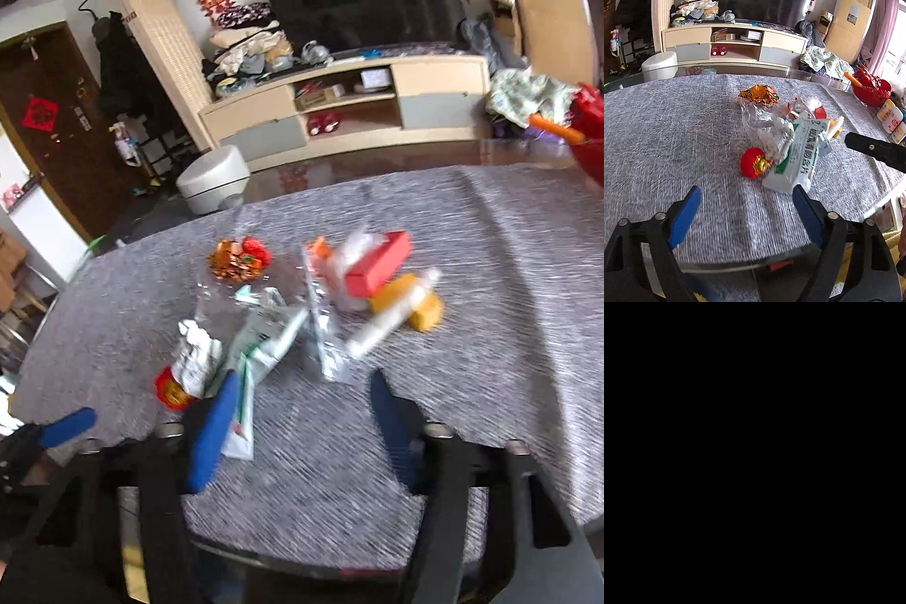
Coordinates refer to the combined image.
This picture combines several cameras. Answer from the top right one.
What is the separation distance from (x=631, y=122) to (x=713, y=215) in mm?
243

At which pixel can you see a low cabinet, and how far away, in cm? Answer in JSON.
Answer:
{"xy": [733, 47], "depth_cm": 129.0}

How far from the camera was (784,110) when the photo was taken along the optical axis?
275 mm

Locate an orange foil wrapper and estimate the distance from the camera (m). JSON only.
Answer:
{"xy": [758, 95], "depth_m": 0.230}

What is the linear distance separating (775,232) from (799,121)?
0.509 feet

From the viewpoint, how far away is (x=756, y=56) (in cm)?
132.7

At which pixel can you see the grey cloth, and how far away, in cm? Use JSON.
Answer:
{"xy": [654, 144], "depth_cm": 18.6}

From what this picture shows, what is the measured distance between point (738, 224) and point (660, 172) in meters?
0.12

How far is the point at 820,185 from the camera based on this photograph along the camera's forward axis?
19.7cm

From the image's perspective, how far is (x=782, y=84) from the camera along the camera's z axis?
363 mm

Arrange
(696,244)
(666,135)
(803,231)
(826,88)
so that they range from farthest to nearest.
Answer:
(826,88) → (666,135) → (803,231) → (696,244)

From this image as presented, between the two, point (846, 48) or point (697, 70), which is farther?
point (846, 48)

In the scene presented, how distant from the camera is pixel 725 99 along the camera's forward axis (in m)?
0.28

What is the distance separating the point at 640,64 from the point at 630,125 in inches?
68.05

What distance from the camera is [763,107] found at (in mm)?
238

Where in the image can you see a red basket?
(870,91)

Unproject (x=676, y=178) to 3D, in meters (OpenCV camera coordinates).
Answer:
(-0.102, 0.036, 0.164)

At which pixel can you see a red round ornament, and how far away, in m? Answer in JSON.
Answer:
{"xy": [751, 162], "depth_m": 0.165}

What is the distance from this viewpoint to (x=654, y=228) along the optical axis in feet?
0.18

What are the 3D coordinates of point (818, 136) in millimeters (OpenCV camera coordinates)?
(85, -20, 179)

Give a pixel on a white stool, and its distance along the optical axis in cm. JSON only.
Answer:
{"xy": [659, 65], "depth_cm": 75.1}

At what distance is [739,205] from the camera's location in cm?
16.0

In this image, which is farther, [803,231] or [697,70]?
[697,70]
